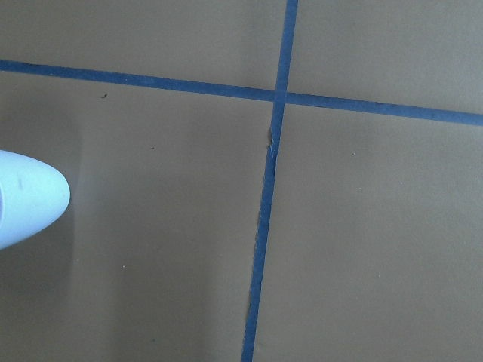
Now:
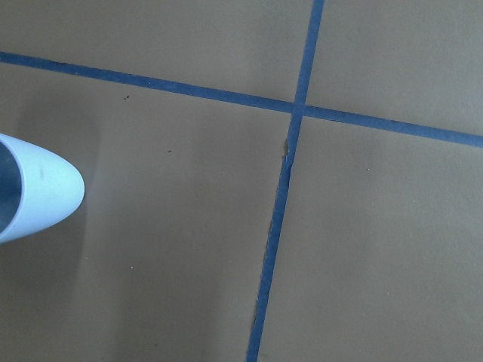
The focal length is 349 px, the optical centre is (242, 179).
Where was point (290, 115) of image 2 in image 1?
[272, 103]
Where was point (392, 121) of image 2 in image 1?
[376, 103]
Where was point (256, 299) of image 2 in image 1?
[249, 289]
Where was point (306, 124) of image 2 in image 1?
[289, 111]
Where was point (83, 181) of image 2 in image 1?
[68, 184]
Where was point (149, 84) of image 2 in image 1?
[126, 80]
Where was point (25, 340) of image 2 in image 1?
[25, 343]
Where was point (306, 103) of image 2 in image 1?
[288, 90]
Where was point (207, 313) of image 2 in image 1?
[201, 306]
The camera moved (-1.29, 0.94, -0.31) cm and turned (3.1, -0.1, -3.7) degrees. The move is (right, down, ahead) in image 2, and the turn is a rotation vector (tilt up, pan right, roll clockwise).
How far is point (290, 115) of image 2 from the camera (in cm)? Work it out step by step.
Match in image 1: (272, 103)
Lens distortion: small
With the camera's turn undone = (272, 103) rotated by (-3.1, 0.1, 3.7) degrees = (276, 125)
Disparity in x = 276 - 290 = -14 px
Pixels from centre = 276 - 242 = 34 px
Depth = (focal length · move right - pixels from centre · move ahead) / disparity = (349 · (-1.29) - 34 · (-0.31)) / (-14) = (-450.21 - (-10.54)) / (-14) = -439.67 / (-14) = 31.4 cm
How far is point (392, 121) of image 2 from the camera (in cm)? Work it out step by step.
Match in image 1: (376, 103)
Lens distortion: small
With the camera's turn undone = (376, 103) rotated by (-3.1, 0.1, 3.7) degrees = (379, 131)
Disparity in x = 379 - 392 = -13 px
Pixels from centre = 379 - 242 = 137 px
Depth = (focal length · move right - pixels from centre · move ahead) / disparity = (349 · (-1.29) - 137 · (-0.31)) / (-13) = (-450.21 - (-42.47)) / (-13) = -407.74 / (-13) = 31.4 cm
